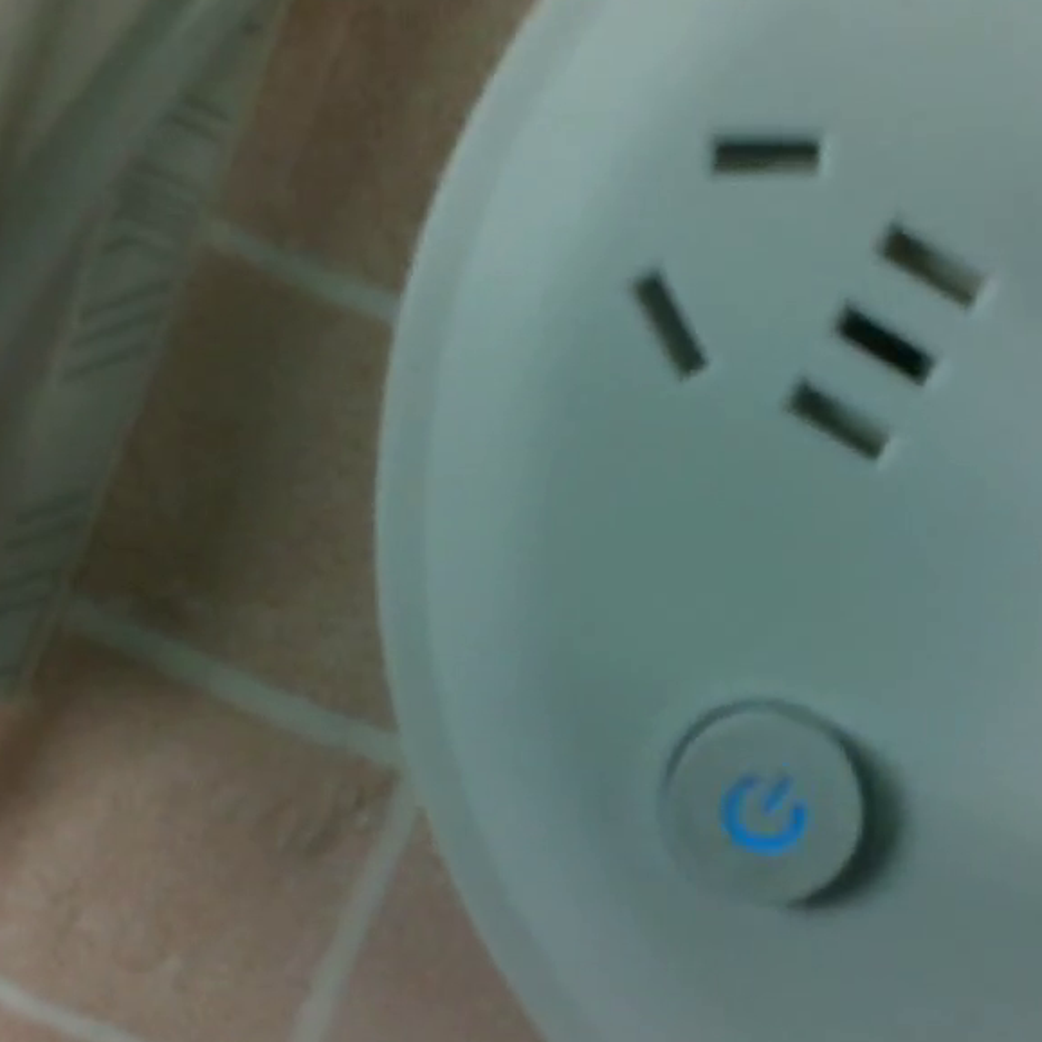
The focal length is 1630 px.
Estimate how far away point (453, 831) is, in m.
0.130
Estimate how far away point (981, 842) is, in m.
0.123
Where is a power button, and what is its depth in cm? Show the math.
Pixel: (759, 797)
Edges: (669, 772), (861, 836)
Size in the image = √((861 - 669)² + (836 - 772)²) = 202 px
True size ≈ 1.5 cm
Depth = focal length · true size / size in the image = 1630 · 1.5 / 202 = 12.1 cm
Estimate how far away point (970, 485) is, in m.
0.119
